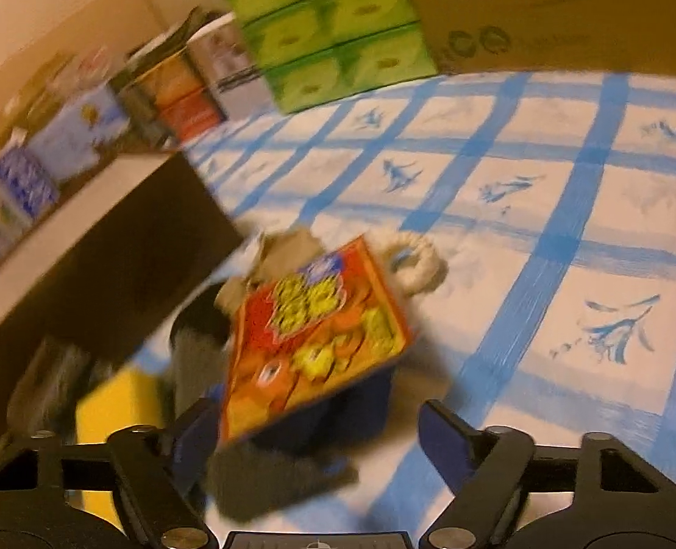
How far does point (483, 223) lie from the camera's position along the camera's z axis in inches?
12.93

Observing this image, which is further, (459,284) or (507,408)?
(459,284)

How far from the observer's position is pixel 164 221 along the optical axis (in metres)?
0.397

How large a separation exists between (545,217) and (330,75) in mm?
444

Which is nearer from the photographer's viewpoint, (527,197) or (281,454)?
(281,454)

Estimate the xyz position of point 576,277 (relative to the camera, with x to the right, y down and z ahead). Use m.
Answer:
(0.149, 0.000, 0.258)

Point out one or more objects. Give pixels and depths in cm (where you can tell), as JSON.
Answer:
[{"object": "blue-checked bedspread", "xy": [592, 217], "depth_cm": 28.4}, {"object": "dark cloth", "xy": [270, 479], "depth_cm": 21.6}, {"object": "snack box", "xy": [312, 334], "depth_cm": 24.2}, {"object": "white fabric ring", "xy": [412, 260]}]

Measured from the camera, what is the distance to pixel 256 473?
214 mm

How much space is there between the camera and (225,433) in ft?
0.699

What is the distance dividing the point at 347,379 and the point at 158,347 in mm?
255

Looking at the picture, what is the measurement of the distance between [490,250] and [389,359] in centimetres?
14.6

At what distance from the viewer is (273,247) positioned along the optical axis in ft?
1.248

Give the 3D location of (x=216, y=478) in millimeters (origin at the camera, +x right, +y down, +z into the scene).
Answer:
(-65, 109, 221)

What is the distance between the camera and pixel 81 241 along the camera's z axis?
0.344m

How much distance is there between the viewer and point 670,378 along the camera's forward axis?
18.2cm

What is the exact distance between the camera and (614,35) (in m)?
0.369

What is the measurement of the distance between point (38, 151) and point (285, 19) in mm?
684

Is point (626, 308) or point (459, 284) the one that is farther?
point (459, 284)
